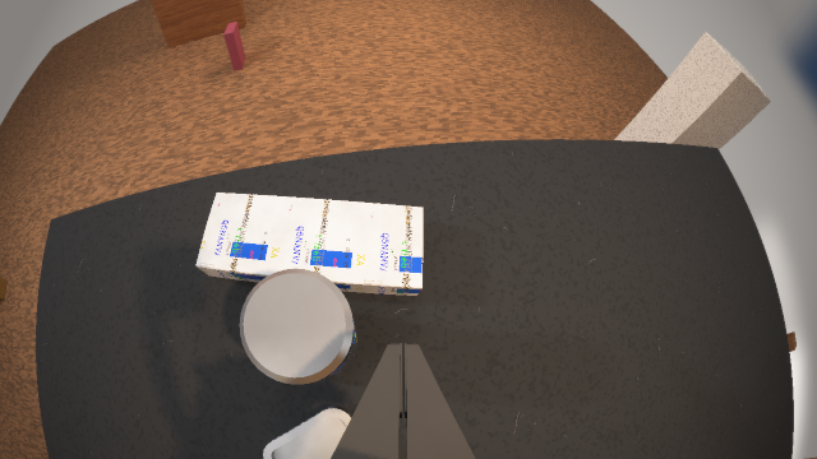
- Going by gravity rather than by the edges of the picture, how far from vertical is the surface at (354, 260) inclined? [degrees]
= 90
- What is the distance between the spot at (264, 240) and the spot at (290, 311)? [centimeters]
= 12.9
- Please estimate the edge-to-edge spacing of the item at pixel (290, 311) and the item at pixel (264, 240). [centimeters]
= 1.6
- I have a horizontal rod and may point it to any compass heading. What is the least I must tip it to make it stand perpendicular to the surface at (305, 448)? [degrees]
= 90
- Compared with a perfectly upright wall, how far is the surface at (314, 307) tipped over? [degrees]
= 90
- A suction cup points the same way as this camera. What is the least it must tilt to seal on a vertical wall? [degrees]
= 64
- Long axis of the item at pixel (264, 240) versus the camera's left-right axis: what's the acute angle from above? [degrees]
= 1
